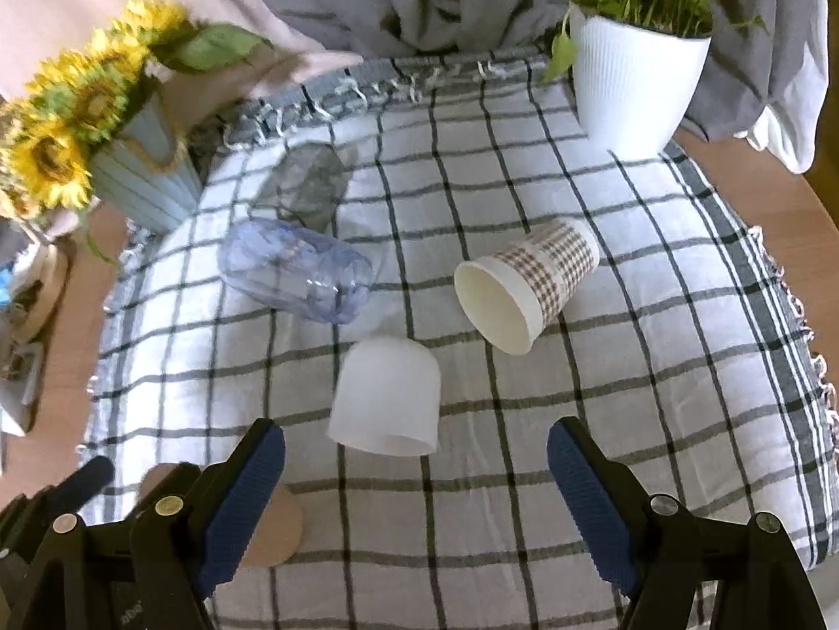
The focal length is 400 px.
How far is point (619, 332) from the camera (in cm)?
27.5
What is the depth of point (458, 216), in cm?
35.4
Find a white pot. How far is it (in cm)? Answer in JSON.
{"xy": [636, 79], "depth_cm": 26.5}
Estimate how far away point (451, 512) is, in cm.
24.1
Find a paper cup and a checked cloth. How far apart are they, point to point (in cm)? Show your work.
Paper cup: pixel (513, 292), depth ~ 23.3 cm
Checked cloth: pixel (450, 562), depth ~ 22.5 cm
Difference in the image plane ~ 17.6 cm
Depth difference = 23.3 - 22.5 = 0.8 cm
Straight-line distance = sqrt(difference in the image plane**2 + depth difference**2) = sqrt(17.6**2 + 0.8**2) = 17.6 cm
